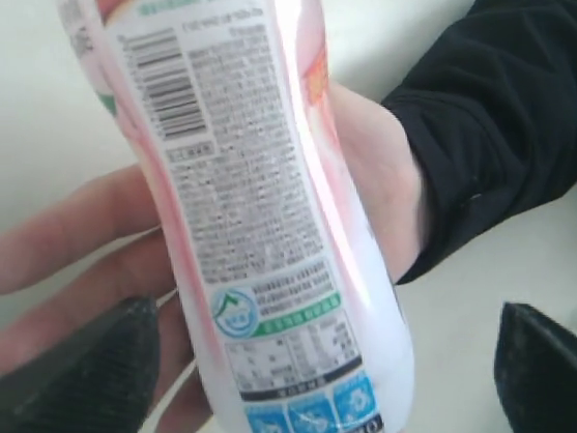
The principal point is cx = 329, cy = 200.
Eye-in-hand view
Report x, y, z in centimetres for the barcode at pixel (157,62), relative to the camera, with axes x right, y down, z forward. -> (-3.2, -2.6, 9.7)
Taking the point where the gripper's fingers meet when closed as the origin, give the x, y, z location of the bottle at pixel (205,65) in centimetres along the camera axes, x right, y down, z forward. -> (-2.5, -5.7, -2.3)
